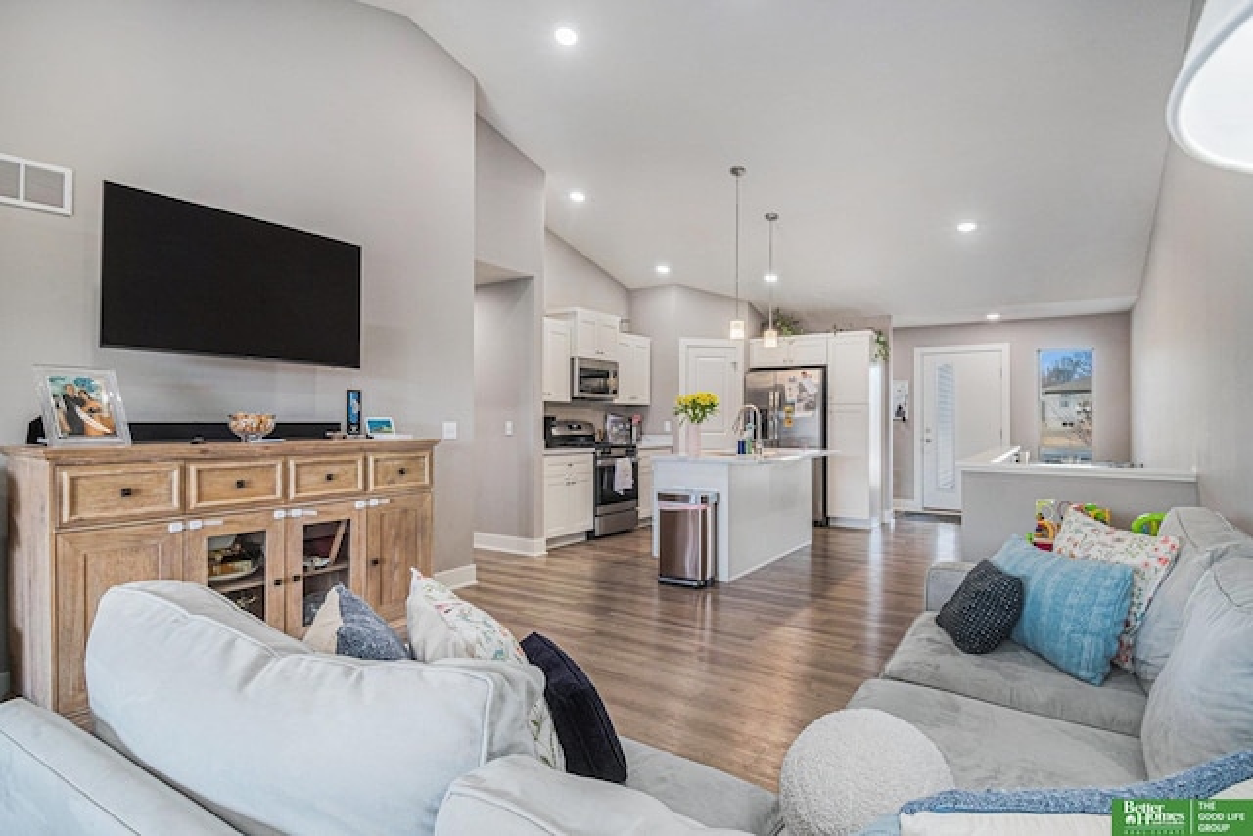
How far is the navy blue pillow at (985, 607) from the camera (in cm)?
210.4
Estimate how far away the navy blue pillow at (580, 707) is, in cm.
116.3
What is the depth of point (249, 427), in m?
3.083
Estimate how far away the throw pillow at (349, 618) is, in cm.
106.4
